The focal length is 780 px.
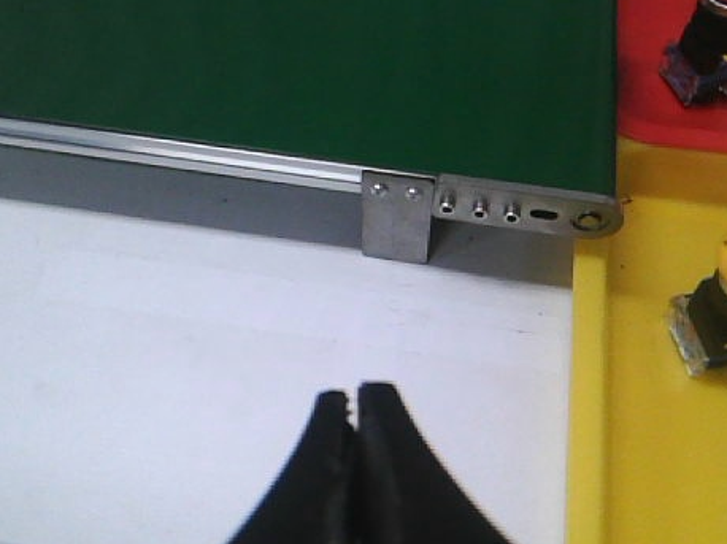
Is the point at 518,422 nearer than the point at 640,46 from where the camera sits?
Yes

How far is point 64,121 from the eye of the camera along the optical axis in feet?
1.176

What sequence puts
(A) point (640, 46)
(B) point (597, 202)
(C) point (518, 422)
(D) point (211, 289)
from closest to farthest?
(B) point (597, 202) → (C) point (518, 422) → (D) point (211, 289) → (A) point (640, 46)

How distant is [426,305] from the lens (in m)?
0.388

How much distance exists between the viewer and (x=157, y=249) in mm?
406

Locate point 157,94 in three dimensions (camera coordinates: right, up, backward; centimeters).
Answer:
(-9.8, 8.4, -36.7)

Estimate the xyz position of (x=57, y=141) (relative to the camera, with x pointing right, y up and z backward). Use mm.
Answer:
(-144, 61, -365)

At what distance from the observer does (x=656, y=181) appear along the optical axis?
411mm

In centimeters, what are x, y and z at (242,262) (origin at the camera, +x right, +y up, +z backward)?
(-6.3, 0.5, -40.2)

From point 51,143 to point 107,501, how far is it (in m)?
0.166

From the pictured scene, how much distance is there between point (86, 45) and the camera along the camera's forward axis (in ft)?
1.259

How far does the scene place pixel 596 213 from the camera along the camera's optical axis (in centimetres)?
33.9

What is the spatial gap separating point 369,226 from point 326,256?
0.121ft

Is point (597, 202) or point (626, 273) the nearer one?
point (597, 202)

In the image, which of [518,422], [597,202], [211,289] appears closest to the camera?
[597,202]

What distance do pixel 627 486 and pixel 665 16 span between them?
0.992 ft

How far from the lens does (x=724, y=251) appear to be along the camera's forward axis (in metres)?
0.314

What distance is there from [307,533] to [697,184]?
382mm

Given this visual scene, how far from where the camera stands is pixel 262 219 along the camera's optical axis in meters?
0.415

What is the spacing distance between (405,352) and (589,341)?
8.4cm

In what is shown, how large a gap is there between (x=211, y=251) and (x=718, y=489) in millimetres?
259

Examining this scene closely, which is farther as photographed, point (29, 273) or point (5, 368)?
point (29, 273)

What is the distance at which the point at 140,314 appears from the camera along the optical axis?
386 millimetres
